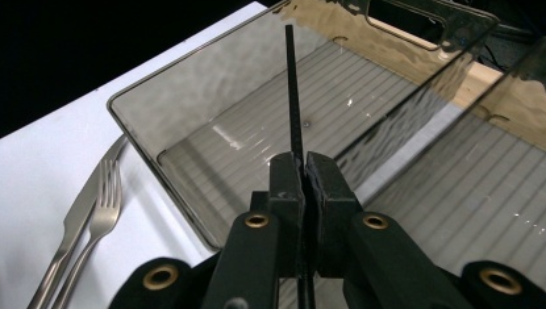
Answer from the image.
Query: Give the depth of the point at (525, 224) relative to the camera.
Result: 7.8 inches
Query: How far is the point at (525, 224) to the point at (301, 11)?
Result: 10.1 inches
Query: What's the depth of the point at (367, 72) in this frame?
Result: 11.8 inches
